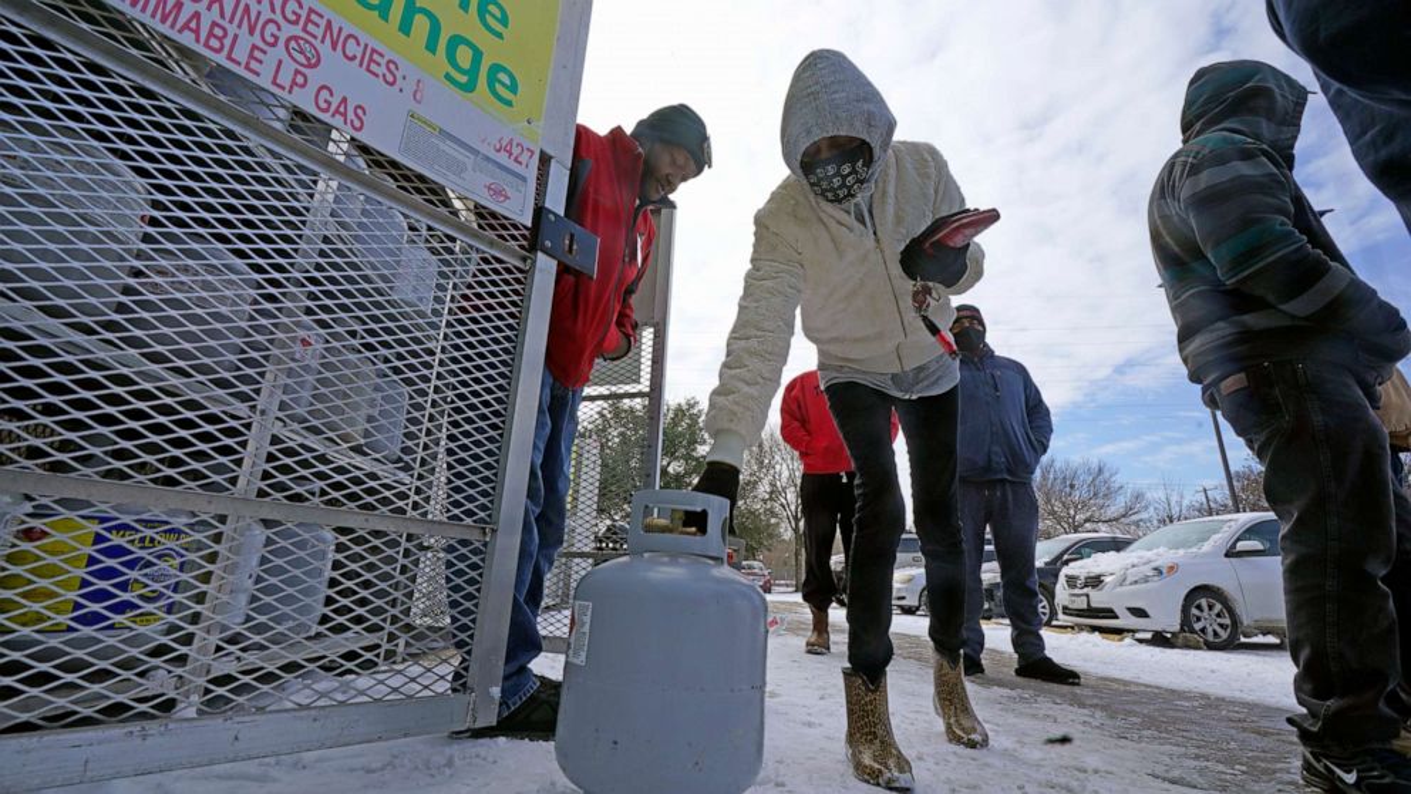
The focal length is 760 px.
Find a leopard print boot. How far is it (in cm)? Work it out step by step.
Position in the image: (957, 706)
Endpoints: (938, 653), (972, 746)
Apparent size = sqrt((972 - 938)^2 + (746 - 653)^2) = 99 px
Actual size: about 23.9 cm
Depth = focal length * actual size / apparent size = 760 * 23.9 / 99 = 183.5 cm
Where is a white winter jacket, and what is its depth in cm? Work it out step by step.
Position in the image: (832, 255)
Endpoints: (738, 466), (884, 101)
Apparent size = sqrt((884 - 738)^2 + (466 - 101)^2) = 393 px
Actual size: about 98.0 cm
Depth = focal length * actual size / apparent size = 760 * 98.0 / 393 = 189.5 cm
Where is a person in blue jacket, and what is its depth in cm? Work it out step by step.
Position in the image: (1002, 493)
Endpoints: (979, 310), (1019, 675)
Apparent size = sqrt((1019 - 979)^2 + (675 - 310)^2) = 367 px
Actual size: about 167.0 cm
Depth = focal length * actual size / apparent size = 760 * 167.0 / 367 = 345.8 cm
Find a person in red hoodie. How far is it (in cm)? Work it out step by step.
Position in the image: (572, 357)
Endpoints: (495, 733), (657, 110)
Apparent size = sqrt((657 - 495)^2 + (733 - 110)^2) = 644 px
Actual size: about 164.9 cm
Depth = focal length * actual size / apparent size = 760 * 164.9 / 644 = 194.6 cm
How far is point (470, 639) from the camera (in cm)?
150.3
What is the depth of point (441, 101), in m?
1.502
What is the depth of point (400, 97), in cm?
143.4
